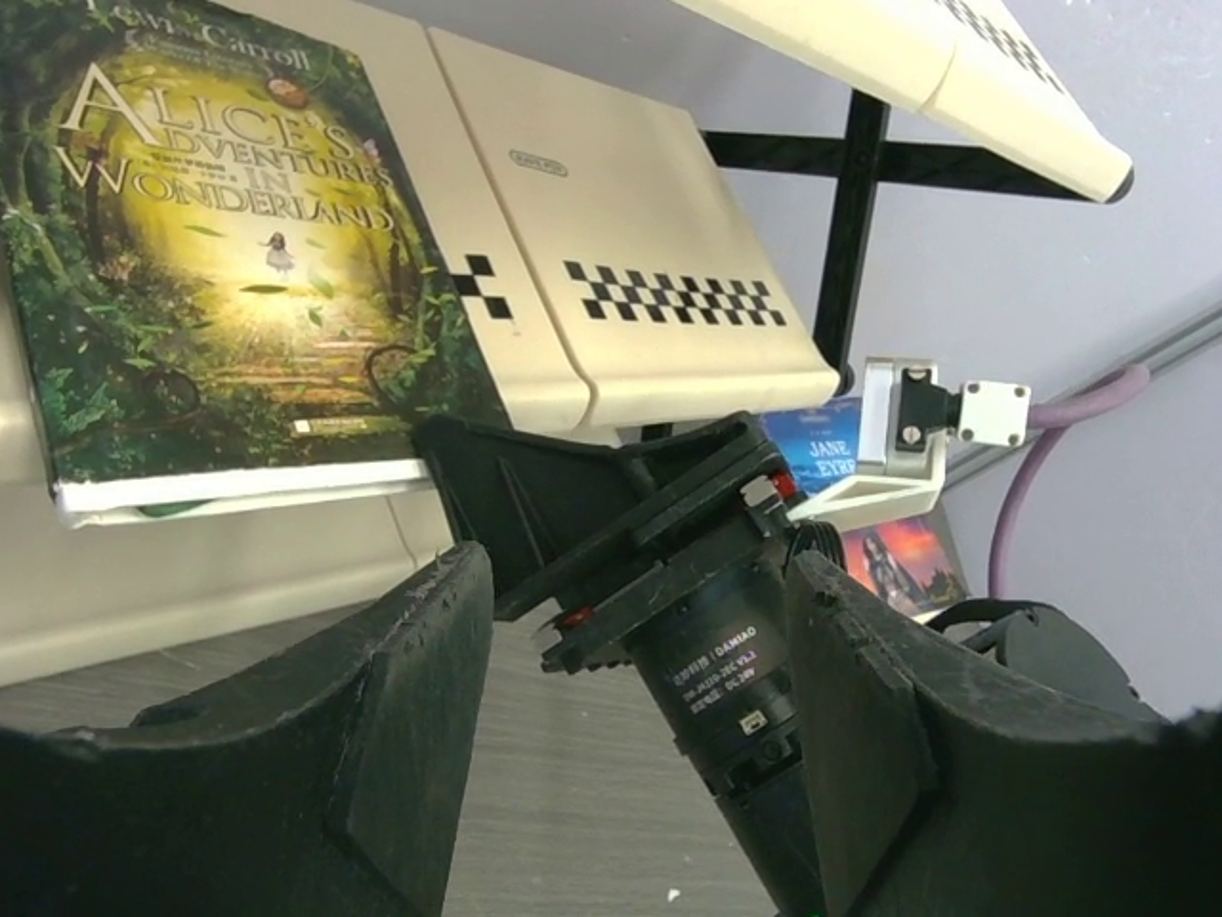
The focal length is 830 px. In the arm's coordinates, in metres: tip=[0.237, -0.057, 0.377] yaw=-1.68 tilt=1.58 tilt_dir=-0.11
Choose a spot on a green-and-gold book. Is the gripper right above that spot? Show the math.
Green-and-gold book: pixel (247, 325)
Going straight down, the gripper lands at: (371, 755)
Error right in the image: about -0.072 m
Error up in the image: about 0.124 m
Image right, in the arm's axes = (cos(yaw), sin(yaw)) = (cos(-1.68), sin(-1.68)) = (-0.109, -0.994)
Image up, in the arm's axes = (-sin(yaw), cos(yaw)) = (0.994, -0.109)
Move = error right * image right + error up * image up = -0.072 * (-0.109, -0.994) + 0.124 * (0.994, -0.109) = (0.131, 0.058) m
New position = tip + move = (0.237, -0.057) + (0.131, 0.058) = (0.368, 0.001) m
Length of the move = sqrt(0.131^2 + 0.058^2) = 0.143 m
Lined up (within 0.02 m)? 0.143 >= 0.02, so no
